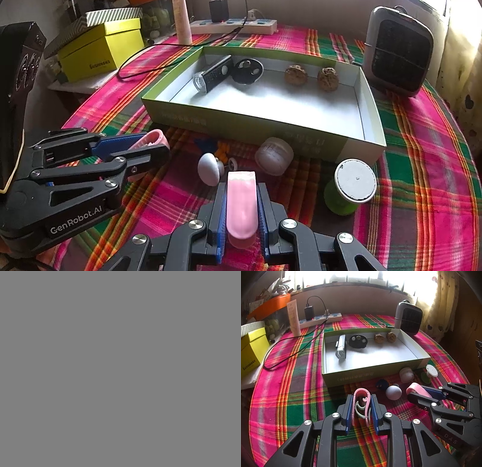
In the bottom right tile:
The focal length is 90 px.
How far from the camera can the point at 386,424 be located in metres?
0.070

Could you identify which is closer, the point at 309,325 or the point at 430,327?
the point at 309,325

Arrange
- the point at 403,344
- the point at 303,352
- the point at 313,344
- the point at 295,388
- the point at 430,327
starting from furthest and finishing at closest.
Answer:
the point at 430,327 > the point at 403,344 > the point at 313,344 > the point at 303,352 > the point at 295,388

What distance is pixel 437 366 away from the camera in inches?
8.46

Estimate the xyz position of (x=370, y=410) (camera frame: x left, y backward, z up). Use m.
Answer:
(-0.011, -0.105, -0.044)

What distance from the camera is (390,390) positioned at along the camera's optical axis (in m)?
0.135

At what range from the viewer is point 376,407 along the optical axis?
0.292ft

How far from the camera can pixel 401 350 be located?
0.783ft

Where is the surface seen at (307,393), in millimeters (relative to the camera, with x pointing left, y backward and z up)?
(95, -140, -34)

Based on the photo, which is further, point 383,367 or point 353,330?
point 353,330

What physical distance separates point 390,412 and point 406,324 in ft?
1.024

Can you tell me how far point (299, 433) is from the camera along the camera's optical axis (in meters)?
0.050

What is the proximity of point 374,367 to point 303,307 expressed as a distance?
1.927 feet

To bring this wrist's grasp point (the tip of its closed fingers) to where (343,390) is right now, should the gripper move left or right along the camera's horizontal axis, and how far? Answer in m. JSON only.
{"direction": "left", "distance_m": 0.029}

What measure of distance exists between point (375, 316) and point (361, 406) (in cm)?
53.9

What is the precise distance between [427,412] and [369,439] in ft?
0.376

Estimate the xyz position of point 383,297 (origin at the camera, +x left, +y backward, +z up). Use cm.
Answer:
(-15.1, -46.3, 51.6)

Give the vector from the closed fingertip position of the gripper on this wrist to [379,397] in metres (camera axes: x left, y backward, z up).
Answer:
(-0.031, -0.017, -0.004)

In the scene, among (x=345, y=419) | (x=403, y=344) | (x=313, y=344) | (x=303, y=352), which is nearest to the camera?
(x=345, y=419)

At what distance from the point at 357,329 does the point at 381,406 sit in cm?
20.9

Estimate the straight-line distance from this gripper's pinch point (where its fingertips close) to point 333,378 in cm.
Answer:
4.9

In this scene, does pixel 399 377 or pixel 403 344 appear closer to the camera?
pixel 399 377

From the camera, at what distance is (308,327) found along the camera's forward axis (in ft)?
1.076

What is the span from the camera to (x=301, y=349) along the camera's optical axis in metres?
0.207

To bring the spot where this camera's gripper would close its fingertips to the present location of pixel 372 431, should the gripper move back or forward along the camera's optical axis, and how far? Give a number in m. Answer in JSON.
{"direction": "back", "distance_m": 0.019}

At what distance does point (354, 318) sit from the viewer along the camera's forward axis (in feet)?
1.350
